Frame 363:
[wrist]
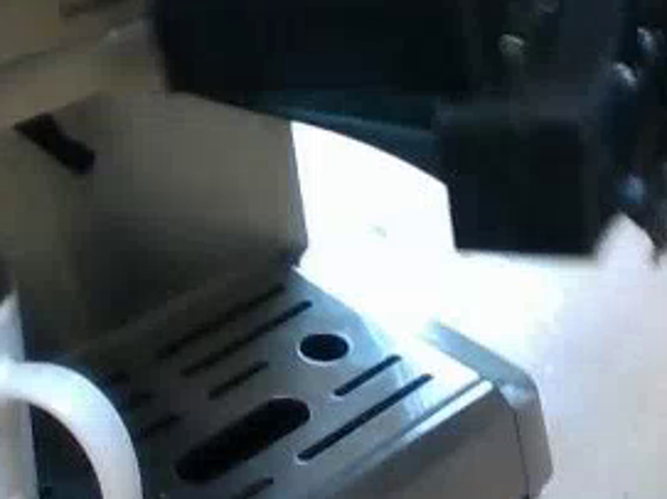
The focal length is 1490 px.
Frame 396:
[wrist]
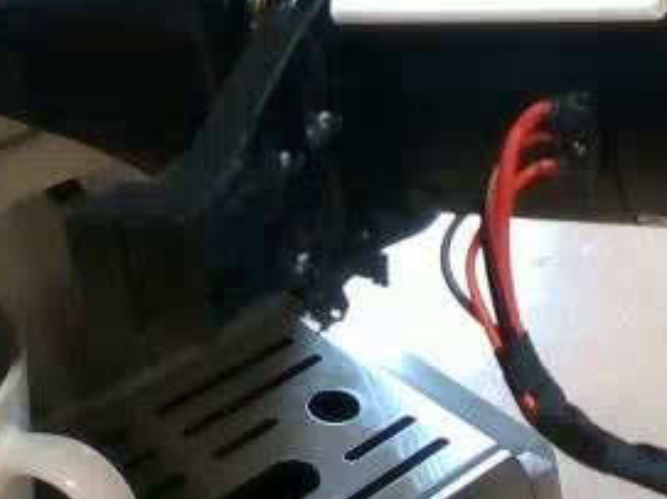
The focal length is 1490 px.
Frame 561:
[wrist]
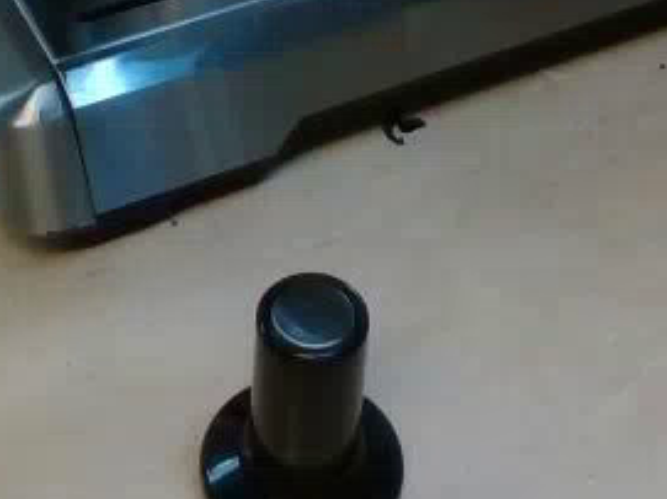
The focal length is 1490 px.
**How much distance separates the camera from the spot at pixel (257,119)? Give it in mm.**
I'd say 411 mm.

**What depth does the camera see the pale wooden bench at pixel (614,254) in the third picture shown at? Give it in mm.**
Looks like 429 mm.

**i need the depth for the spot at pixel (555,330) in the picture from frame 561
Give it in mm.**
I'd estimate 409 mm.

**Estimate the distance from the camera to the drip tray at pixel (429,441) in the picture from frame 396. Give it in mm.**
519 mm, roughly.

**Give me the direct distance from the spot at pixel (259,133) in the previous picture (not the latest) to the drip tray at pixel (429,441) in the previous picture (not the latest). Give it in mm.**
Around 325 mm.

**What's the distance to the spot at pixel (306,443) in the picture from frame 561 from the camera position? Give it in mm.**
Approximately 338 mm.

